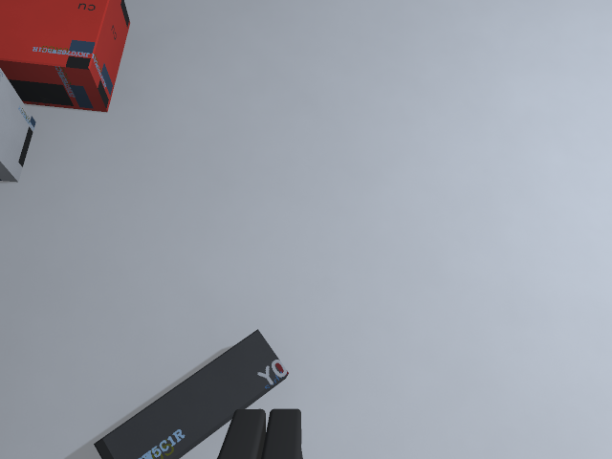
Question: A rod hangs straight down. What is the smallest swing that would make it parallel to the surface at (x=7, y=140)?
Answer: 0 deg

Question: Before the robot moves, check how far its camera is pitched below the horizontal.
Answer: 66 deg

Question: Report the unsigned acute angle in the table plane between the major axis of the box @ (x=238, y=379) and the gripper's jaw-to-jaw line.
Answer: 36 deg

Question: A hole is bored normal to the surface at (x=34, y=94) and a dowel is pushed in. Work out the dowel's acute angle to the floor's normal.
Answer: 90 deg

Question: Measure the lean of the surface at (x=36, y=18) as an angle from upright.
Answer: 90 deg

